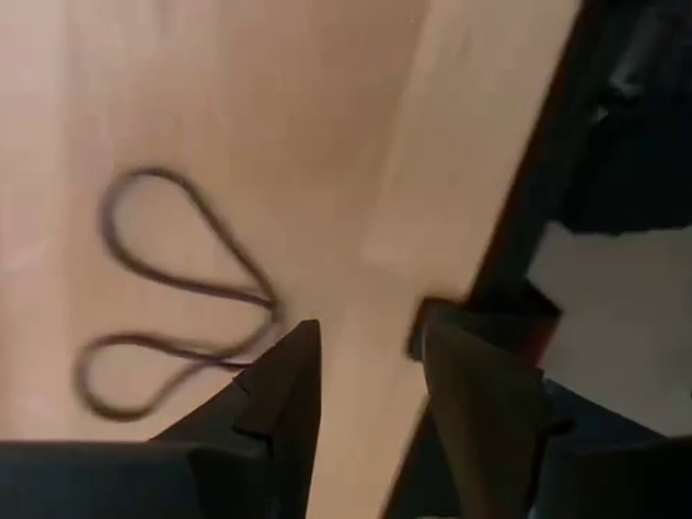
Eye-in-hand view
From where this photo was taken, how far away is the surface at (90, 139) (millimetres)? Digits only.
132
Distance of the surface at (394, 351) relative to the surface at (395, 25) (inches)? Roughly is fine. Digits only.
4
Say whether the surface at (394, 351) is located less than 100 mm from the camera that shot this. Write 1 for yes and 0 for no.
0
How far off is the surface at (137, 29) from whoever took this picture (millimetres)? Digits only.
122
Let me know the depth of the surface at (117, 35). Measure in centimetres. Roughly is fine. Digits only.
12
